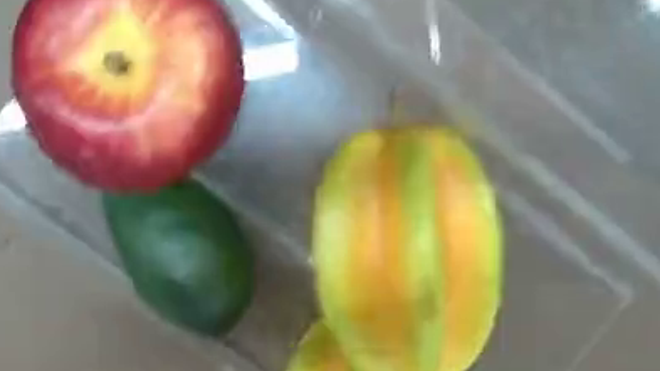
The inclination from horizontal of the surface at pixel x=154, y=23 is 8°.
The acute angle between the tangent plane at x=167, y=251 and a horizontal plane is 6°.
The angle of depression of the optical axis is 80°.
